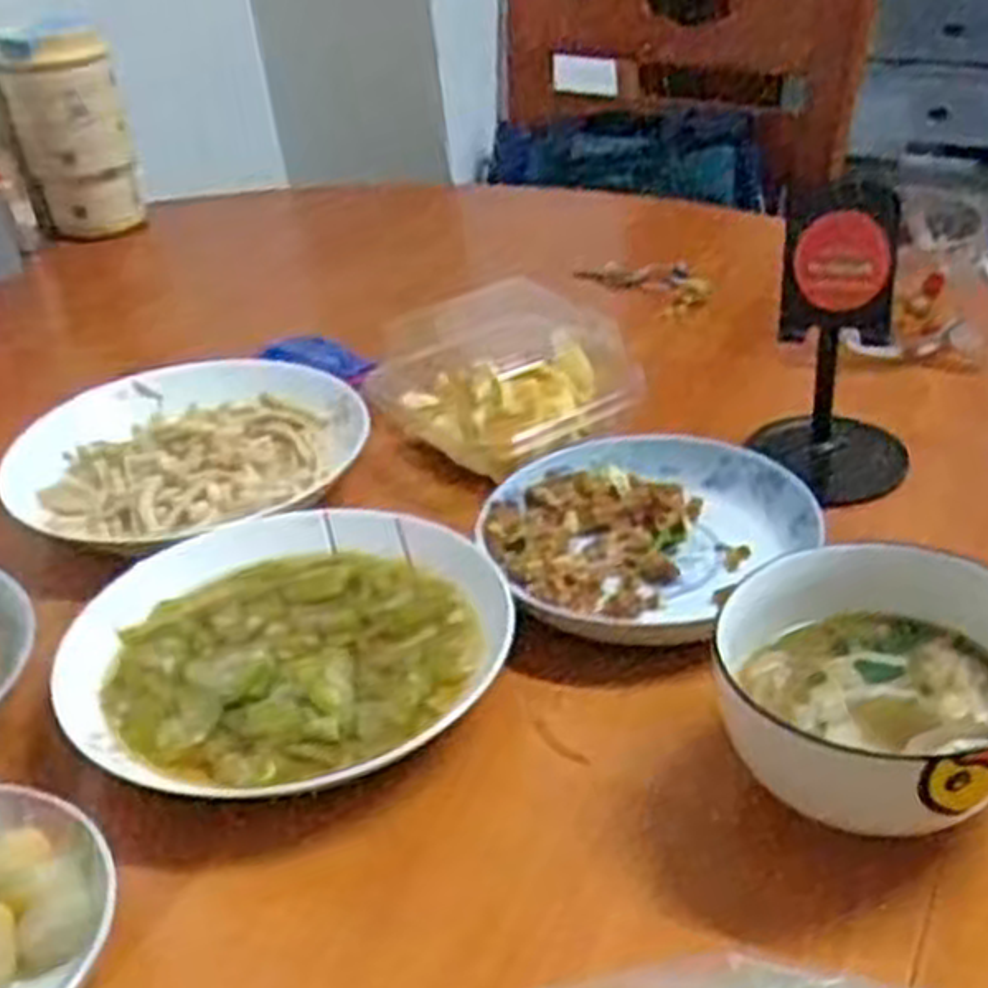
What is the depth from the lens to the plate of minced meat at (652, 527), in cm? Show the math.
Opposite edges: (475, 536), (826, 536)
Physical size parallel to the image plane: about 18.6 cm
Size in the image = 826 - 475 = 351 px
Focal length: about 1260 px
Distance = focal length * physical size / size in the image = 1260 * 18.6 / 351 = 66.8 cm
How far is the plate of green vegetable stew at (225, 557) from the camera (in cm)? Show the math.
Opposite edges: (48, 690), (515, 616)
Physical size parallel to the image plane: about 22.5 cm
Size in the image = sqrt((515 - 48)^2 + (690 - 616)^2) = 473 px
Distance = focal length * physical size / size in the image = 1260 * 22.5 / 473 = 59.9 cm
